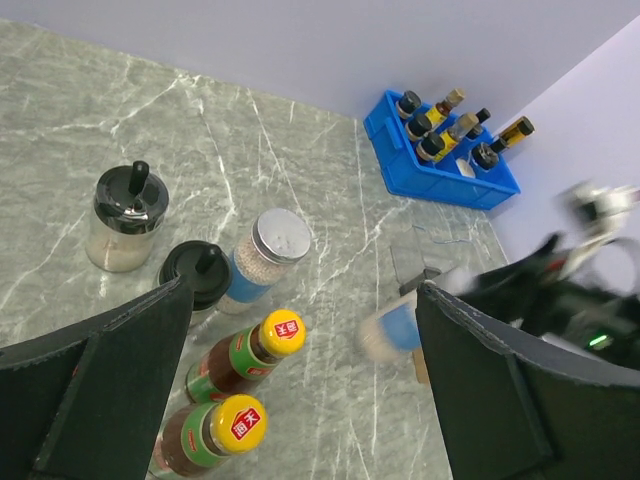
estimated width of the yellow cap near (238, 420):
3.2 cm.
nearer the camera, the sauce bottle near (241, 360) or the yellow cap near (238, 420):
The yellow cap.
